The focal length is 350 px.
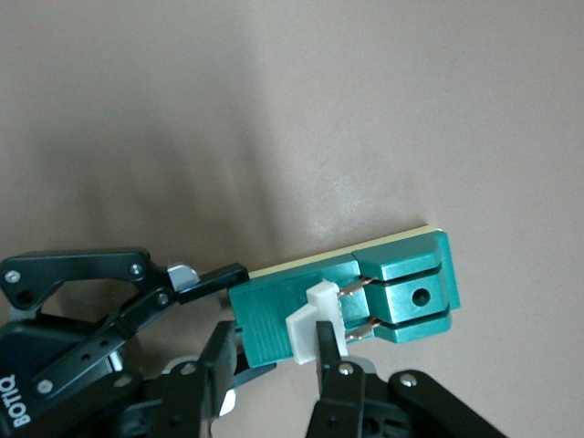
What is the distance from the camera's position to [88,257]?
0.155 m

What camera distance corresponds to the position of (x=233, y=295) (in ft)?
0.589

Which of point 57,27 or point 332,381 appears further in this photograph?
point 57,27

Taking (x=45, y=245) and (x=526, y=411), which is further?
(x=526, y=411)

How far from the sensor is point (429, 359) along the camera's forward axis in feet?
0.722

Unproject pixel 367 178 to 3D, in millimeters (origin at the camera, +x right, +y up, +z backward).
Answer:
(43, 24, -206)

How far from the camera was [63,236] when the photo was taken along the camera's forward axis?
0.199 m

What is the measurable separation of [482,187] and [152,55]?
205 millimetres

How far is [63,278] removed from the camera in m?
0.151

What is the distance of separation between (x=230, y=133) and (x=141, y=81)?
56 mm

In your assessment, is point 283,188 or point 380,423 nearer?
point 380,423

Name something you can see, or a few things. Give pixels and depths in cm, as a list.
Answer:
- narrow green block (401, 283): 16.6 cm

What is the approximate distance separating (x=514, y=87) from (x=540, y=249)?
100mm

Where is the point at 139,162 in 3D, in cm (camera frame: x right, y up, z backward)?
(-8.7, 3.2, -19.8)

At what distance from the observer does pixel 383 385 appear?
115 millimetres

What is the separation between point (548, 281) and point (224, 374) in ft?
0.669

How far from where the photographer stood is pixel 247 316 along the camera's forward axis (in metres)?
0.180

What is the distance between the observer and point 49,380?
0.148 m
